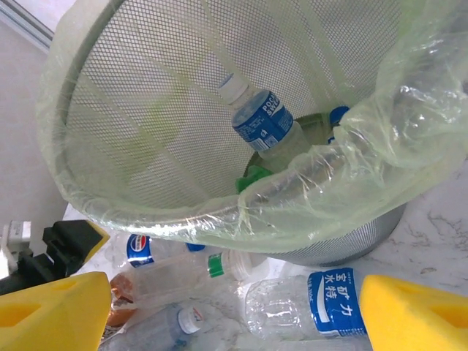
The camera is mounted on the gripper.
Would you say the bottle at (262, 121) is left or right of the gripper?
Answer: Right.
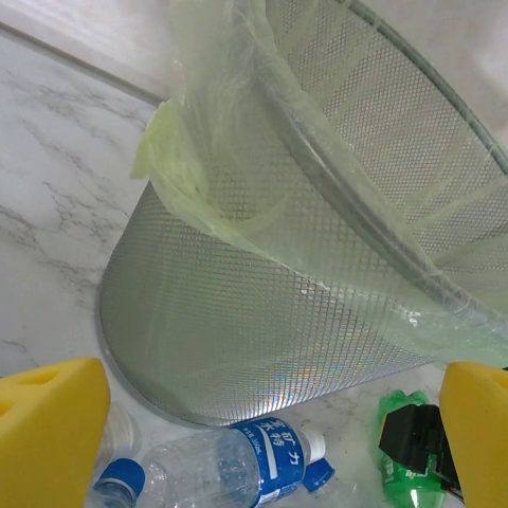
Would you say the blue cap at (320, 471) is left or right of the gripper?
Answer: Right.
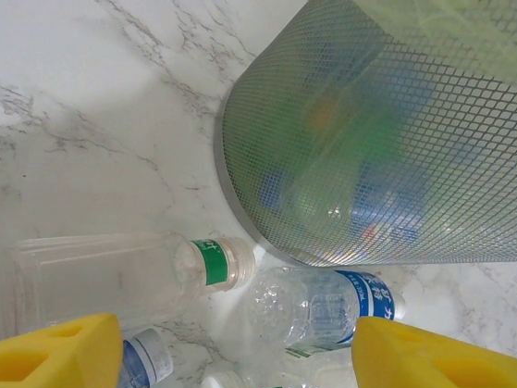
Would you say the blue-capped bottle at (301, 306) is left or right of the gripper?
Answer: Right.
